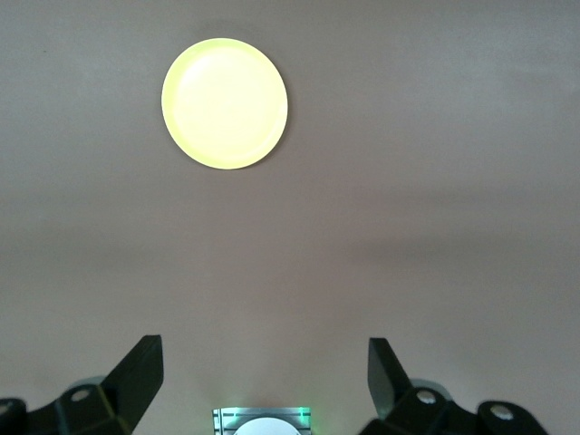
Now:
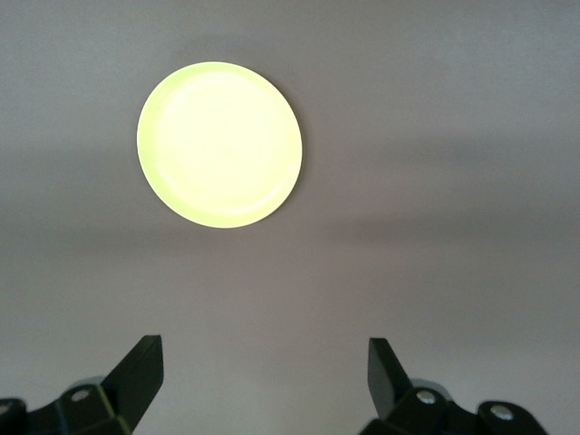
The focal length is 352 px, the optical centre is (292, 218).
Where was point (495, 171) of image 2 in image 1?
[433, 131]
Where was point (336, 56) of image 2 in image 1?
[314, 39]
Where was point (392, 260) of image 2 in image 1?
[357, 202]
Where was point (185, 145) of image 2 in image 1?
[198, 102]
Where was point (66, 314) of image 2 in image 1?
[88, 245]
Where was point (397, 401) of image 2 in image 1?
on the gripper
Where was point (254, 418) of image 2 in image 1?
[242, 344]
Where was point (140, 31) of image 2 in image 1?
[169, 14]
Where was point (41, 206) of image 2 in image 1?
[78, 149]
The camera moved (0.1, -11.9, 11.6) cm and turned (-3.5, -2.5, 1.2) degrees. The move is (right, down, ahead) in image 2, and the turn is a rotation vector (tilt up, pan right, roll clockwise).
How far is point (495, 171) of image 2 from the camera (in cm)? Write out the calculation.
Match in image 1: (433, 131)
Lens distortion: small
Without the rotation = (433, 131) rotated by (3.5, 2.5, -1.2) degrees = (452, 103)
Shift in y = 103 − 171 = -68 px
Pixels from centre = 103 − 218 = -115 px
Depth = (focal length × move down − pixels from centre × move ahead) ÷ shift = (352 × (-11.9) − (-115) × 11.6) ÷ (-68) = (-4188.8 − (-1334)) ÷ (-68) = -2854.8 ÷ (-68) = 42.0 cm
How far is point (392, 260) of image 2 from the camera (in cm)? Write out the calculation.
Match in image 1: (357, 202)
Lens distortion: small
Without the rotation = (357, 202) rotated by (3.5, 2.5, -1.2) degrees = (373, 179)
Shift in y = 179 − 260 = -81 px
Pixels from centre = 179 − 218 = -39 px
Depth = (focal length × move down − pixels from centre × move ahead) ÷ shift = (352 × (-11.9) − (-39) × 11.6) ÷ (-81) = (-4188.8 − (-452.4)) ÷ (-81) = -3736.4 ÷ (-81) = 46.1 cm
